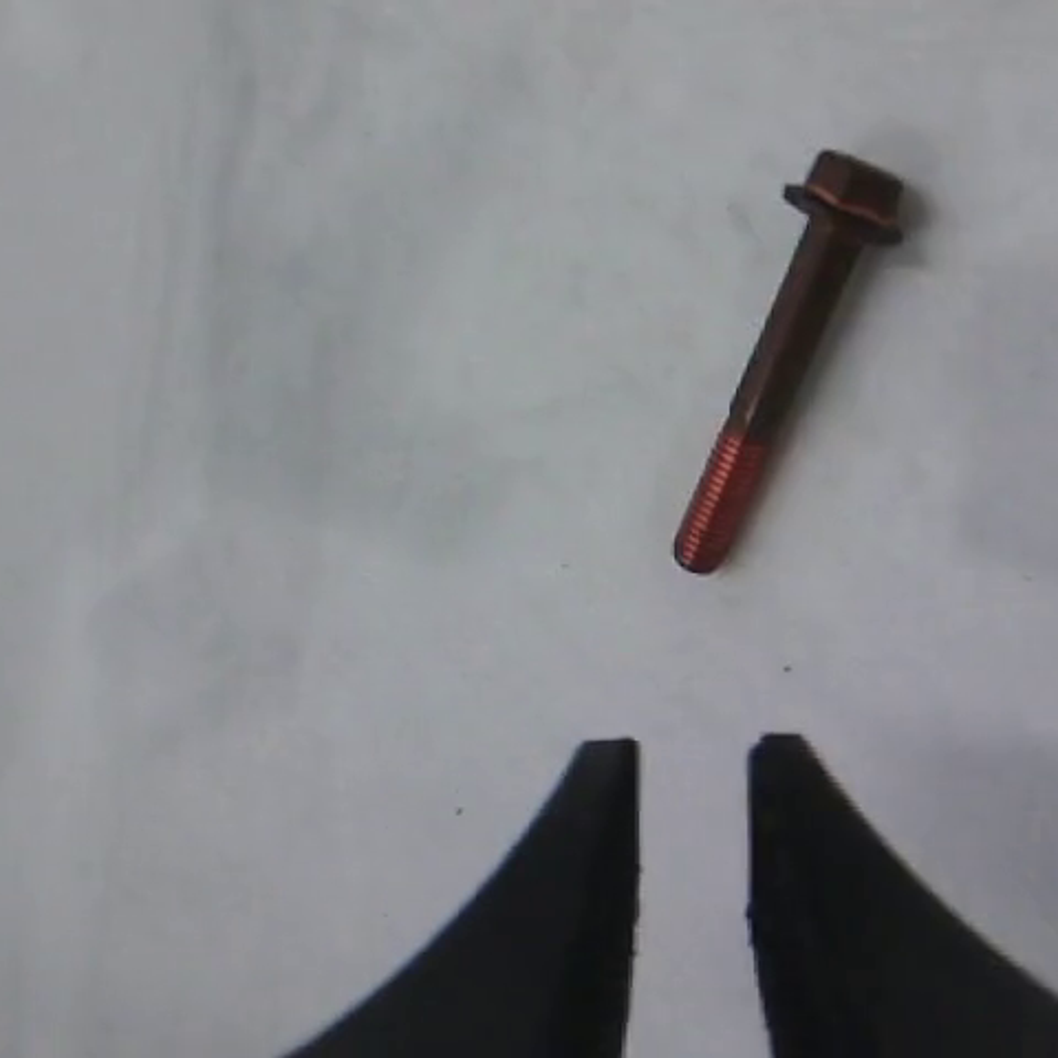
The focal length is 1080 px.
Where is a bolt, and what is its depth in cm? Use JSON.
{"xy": [781, 364], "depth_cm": 17.8}
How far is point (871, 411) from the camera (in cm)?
18.0
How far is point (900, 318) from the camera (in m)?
0.177
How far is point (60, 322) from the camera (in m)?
0.261
